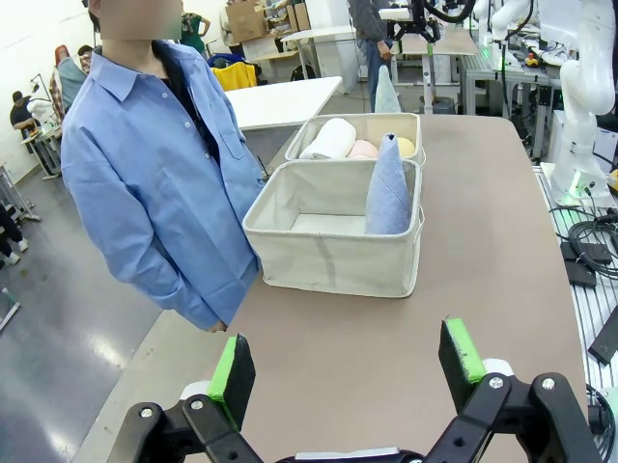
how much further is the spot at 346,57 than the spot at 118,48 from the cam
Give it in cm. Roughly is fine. about 319 centimetres
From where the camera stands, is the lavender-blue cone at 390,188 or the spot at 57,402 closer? the lavender-blue cone at 390,188
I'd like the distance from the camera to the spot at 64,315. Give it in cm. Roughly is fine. about 198 centimetres
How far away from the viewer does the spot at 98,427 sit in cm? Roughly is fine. about 129 centimetres
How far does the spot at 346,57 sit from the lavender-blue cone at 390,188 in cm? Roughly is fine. about 365 centimetres
